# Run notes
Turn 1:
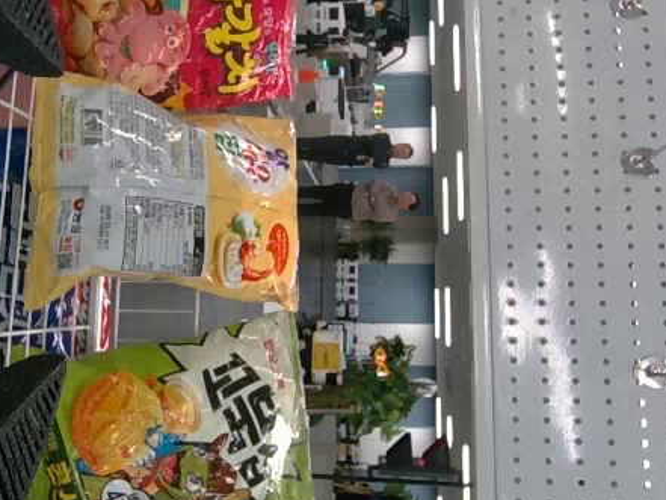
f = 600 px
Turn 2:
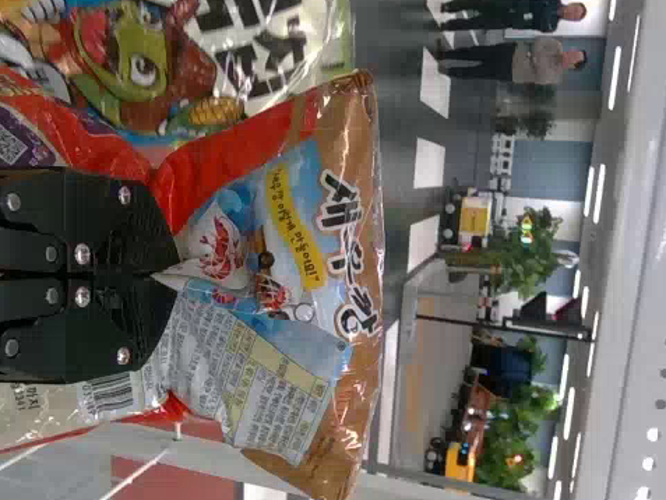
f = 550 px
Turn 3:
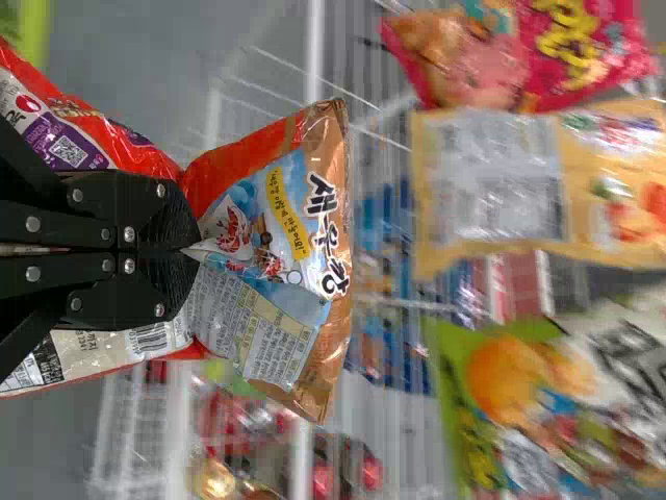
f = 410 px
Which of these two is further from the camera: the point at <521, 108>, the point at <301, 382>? point at <521, 108>
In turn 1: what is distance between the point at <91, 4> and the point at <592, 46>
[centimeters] 42.5
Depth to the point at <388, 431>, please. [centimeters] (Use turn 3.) 48.3
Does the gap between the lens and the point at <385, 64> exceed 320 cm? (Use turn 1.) yes
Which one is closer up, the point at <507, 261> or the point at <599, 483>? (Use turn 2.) point at <599, 483>
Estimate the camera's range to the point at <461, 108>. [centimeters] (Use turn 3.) 41.0
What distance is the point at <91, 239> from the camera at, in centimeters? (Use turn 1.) 41.0
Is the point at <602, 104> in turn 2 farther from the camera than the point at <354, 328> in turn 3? yes
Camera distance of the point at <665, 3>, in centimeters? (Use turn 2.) 23.7
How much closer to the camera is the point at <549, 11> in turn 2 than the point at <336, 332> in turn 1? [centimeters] 232.2
